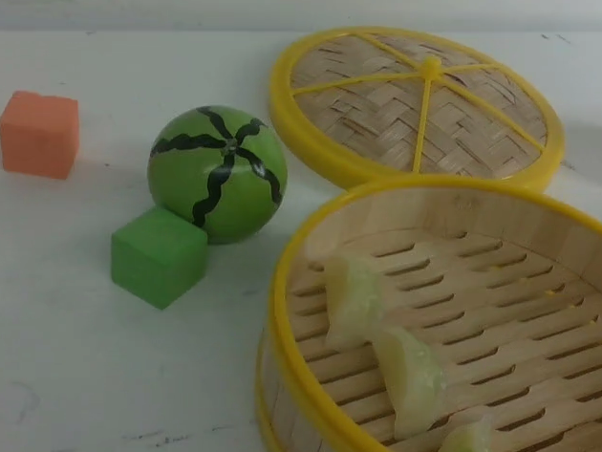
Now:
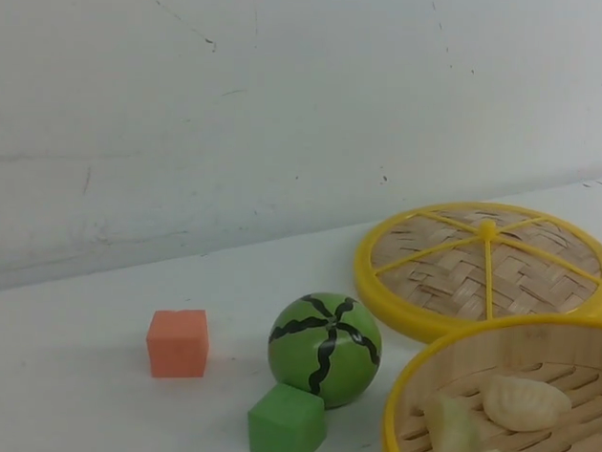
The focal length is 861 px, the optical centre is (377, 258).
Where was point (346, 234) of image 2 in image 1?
[266, 42]
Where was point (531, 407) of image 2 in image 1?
[446, 281]
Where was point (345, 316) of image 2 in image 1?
[248, 141]
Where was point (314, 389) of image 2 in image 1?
[198, 220]
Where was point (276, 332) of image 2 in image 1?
[161, 144]
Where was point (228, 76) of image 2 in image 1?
out of view
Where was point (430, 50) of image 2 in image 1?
out of view
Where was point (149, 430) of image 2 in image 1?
out of view
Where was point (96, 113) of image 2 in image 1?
out of view
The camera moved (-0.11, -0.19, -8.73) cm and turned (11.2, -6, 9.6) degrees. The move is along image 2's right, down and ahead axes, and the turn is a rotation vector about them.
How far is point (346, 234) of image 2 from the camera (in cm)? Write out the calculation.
In image 1: (266, 42)
Lens distortion: small
Corrected for the turn = (266, 42) rotated by (-11.2, 6, -9.6) degrees = (339, 228)
Disparity in x = 339 − 346 = -7 px, too small to triangulate
Depth ≈ 79.1 cm
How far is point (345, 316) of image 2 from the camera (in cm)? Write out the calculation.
In image 1: (248, 141)
Lens distortion: small
Corrected for the turn = (248, 141) rotated by (-11.2, 6, -9.6) degrees = (336, 325)
Disparity in x = 336 − 345 = -9 px, too small to triangulate
Depth ≈ 55.6 cm
